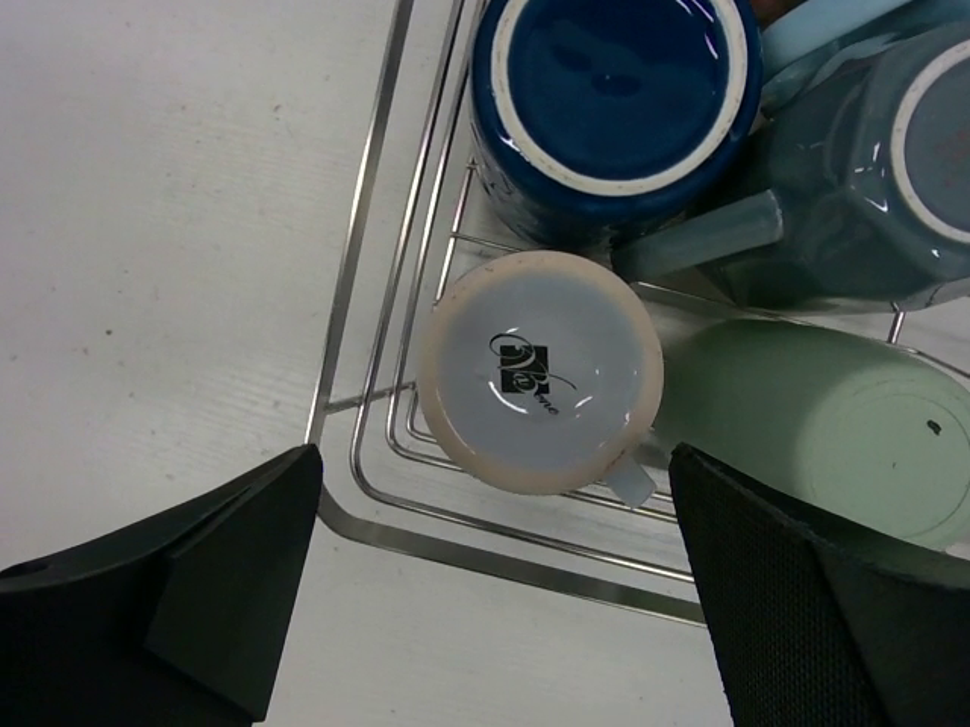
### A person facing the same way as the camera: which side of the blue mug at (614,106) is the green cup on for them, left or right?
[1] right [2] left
[1]

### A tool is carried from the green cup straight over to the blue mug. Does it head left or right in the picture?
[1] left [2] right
[1]

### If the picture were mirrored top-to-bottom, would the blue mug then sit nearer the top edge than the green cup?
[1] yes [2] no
[2]

